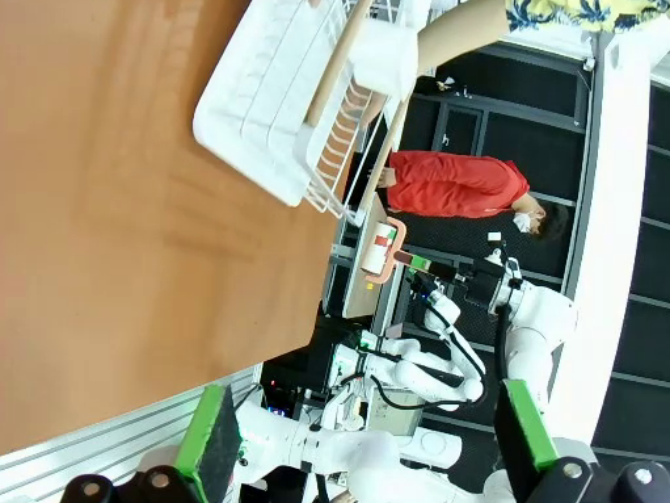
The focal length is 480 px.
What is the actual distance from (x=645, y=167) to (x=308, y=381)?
3239 mm

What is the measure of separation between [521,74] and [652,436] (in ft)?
10.876

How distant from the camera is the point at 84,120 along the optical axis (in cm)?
32.1

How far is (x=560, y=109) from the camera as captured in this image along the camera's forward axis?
12.007ft

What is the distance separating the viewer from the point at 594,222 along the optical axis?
3294 millimetres

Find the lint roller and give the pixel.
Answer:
(378, 251)

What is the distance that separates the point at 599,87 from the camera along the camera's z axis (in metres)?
3.435

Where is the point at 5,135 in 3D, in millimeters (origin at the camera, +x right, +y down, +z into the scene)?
(-212, -74, 248)

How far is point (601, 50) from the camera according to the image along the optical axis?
3457 millimetres

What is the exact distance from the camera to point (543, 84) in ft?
12.207

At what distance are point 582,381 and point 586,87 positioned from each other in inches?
98.99

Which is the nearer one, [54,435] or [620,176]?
[54,435]

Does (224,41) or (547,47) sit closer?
(224,41)

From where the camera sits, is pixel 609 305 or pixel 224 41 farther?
pixel 609 305

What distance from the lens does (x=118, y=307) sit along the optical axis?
41.5 cm

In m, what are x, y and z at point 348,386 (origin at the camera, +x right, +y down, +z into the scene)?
(0.060, 0.652, 2.235)

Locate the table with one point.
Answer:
(75,176)

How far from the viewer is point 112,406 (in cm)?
42.4

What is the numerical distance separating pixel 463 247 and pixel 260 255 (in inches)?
120.53
